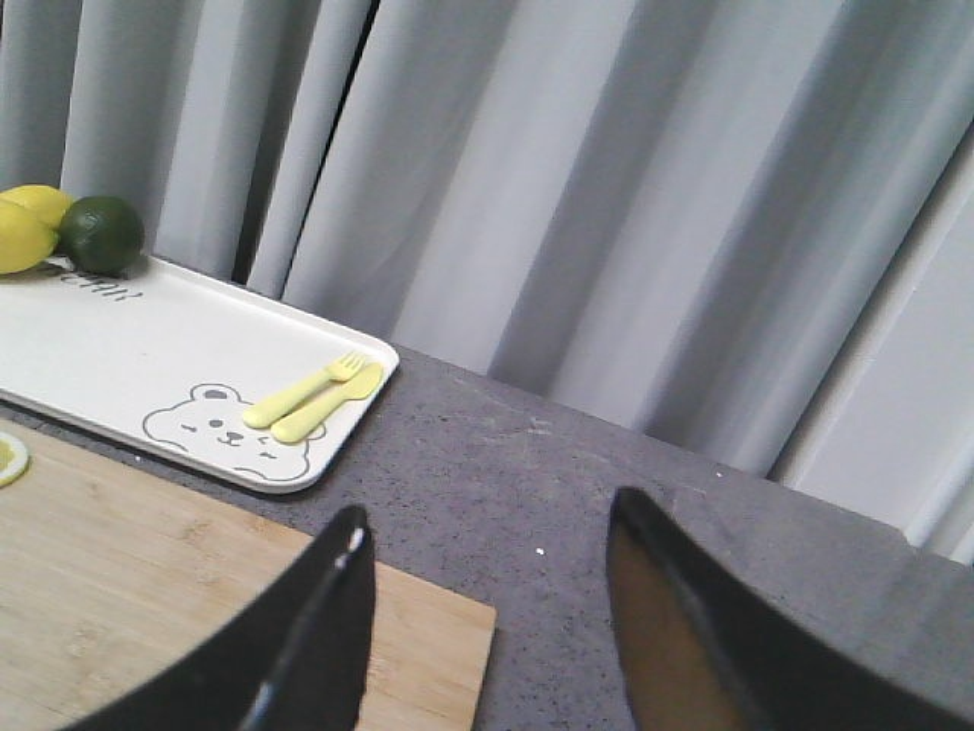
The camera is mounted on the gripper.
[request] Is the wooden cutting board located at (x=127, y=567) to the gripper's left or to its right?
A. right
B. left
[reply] B
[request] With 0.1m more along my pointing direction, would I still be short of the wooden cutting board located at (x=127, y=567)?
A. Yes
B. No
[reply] A
